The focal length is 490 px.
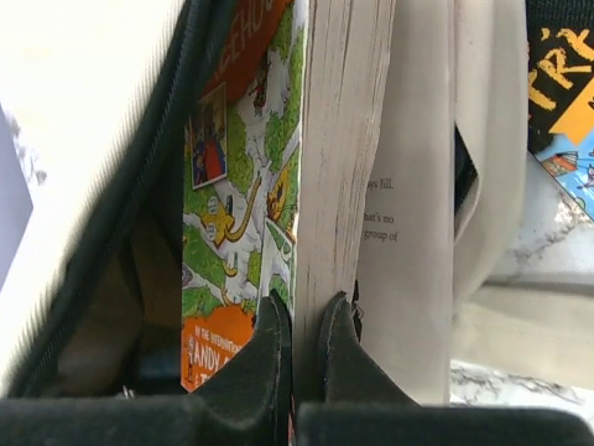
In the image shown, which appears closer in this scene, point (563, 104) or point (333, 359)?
point (333, 359)

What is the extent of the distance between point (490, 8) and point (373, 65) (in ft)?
0.206

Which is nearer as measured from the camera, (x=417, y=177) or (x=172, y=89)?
(x=172, y=89)

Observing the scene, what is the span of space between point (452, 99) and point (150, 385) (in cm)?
21.5

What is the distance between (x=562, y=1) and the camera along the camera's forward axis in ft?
0.581

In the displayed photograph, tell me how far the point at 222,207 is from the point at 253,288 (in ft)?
0.117

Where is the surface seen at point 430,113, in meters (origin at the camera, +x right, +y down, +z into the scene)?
(0.044, -0.036, 0.159)

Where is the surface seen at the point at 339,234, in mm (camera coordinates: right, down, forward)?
(12, 3, 131)

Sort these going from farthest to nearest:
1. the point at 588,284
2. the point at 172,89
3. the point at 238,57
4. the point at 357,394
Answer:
the point at 588,284 > the point at 238,57 > the point at 172,89 > the point at 357,394

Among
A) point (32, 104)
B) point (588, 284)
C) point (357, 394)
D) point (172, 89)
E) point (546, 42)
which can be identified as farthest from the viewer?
point (32, 104)

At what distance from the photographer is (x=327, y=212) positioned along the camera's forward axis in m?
0.127

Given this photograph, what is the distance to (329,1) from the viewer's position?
0.119m

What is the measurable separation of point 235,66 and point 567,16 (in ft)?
0.411

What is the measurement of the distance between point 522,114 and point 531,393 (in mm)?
149

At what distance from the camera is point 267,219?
0.472ft

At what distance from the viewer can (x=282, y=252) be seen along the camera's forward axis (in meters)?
0.131

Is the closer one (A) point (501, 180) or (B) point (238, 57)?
(B) point (238, 57)

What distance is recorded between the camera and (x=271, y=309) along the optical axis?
0.128 meters

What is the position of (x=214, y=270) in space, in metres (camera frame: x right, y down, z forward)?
(-0.031, 0.018, 0.187)

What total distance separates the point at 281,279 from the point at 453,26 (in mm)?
98

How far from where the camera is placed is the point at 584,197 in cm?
19.3

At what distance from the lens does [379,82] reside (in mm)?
133

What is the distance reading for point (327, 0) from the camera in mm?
118
